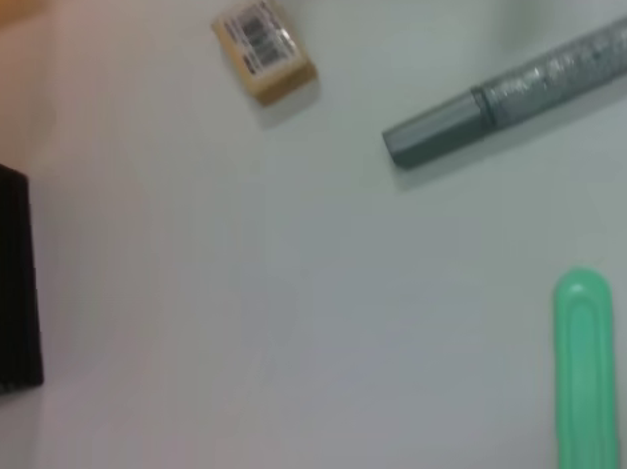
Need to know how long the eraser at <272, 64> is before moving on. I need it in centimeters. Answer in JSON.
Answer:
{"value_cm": 3.4}
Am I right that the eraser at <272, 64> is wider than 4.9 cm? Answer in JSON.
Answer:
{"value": false}
